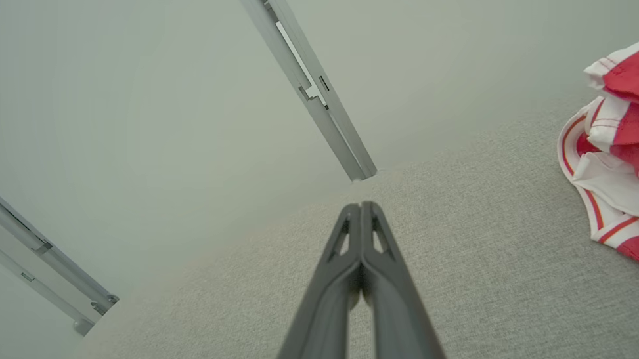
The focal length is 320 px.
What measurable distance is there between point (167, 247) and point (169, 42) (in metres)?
0.619

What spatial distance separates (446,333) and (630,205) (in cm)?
15.4

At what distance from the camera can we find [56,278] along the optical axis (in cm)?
112.2

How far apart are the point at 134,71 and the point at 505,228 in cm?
85.3

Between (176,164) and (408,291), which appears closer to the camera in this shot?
(408,291)

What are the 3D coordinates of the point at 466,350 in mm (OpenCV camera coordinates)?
(95, 111, 199)

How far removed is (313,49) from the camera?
70.1 centimetres

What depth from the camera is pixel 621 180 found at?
0.711 ft

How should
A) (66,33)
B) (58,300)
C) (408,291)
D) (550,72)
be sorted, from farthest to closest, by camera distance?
(58,300)
(66,33)
(550,72)
(408,291)

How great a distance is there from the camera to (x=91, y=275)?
118.2cm

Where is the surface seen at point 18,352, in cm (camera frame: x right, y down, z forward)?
(-85.5, 49.0, 93.8)

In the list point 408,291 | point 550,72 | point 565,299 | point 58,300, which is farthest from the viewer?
point 58,300

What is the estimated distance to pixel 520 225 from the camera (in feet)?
0.823

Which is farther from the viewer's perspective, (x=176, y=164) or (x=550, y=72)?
(x=176, y=164)

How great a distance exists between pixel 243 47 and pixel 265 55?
5.0cm

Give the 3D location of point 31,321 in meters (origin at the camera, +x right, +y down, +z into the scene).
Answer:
(-0.864, 0.427, 1.002)

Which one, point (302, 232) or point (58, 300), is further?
point (58, 300)

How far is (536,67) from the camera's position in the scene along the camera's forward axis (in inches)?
25.01

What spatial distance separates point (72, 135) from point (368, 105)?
0.794 m

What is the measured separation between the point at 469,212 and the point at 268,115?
0.597 m

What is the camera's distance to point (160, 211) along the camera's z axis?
99.0cm

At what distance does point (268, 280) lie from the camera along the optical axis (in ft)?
1.282

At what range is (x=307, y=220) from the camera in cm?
47.4
